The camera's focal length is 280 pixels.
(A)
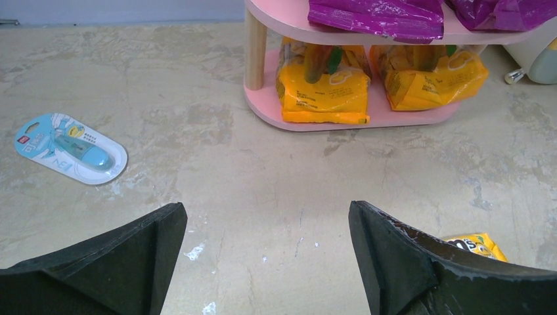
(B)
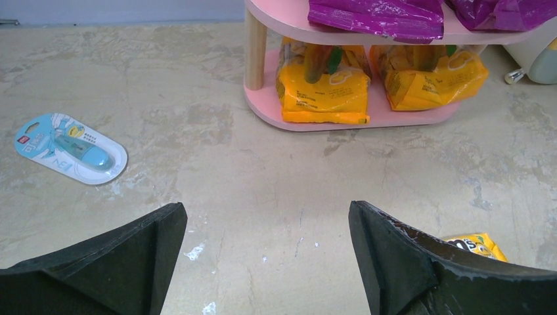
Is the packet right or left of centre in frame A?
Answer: left
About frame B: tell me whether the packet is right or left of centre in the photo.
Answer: left
